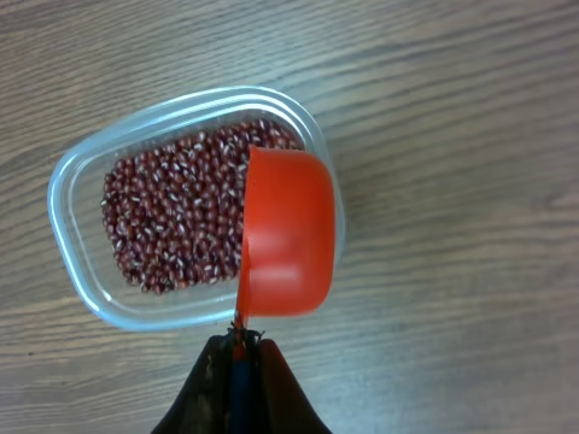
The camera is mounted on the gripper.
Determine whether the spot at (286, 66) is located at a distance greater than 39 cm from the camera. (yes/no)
No
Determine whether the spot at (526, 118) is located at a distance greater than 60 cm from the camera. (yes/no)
No
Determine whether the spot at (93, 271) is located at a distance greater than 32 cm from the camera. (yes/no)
No
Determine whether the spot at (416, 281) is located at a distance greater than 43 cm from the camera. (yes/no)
No
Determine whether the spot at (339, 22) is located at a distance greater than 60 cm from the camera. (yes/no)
No
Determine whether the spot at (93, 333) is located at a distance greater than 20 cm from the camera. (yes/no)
Yes
